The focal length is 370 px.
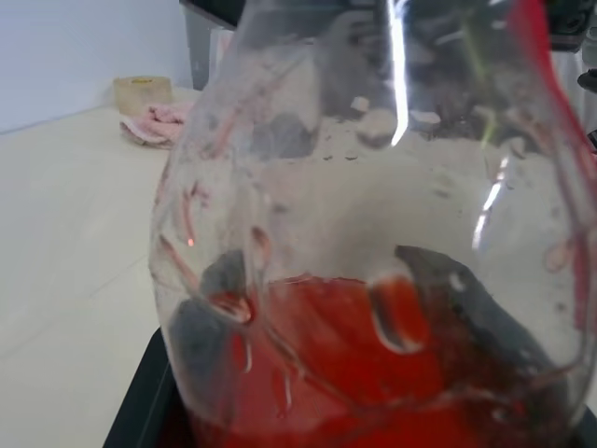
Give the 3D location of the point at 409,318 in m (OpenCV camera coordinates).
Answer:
(0.034, 0.029, 0.114)

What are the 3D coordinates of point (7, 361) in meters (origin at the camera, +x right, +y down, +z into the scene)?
(-0.180, 0.084, 0.224)

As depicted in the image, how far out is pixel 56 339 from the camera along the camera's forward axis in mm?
238

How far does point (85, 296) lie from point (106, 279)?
0.02 metres

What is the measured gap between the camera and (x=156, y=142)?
20.21 inches

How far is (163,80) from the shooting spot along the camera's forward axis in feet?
2.15

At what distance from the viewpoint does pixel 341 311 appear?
0.11 meters

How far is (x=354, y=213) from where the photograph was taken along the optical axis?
0.583 feet

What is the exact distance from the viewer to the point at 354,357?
0.294 ft

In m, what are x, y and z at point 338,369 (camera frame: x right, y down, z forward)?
(0.009, 0.033, 0.084)

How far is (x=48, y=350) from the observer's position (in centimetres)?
23.1

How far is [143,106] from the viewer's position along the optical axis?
2.063 ft

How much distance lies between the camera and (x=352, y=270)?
0.16 meters
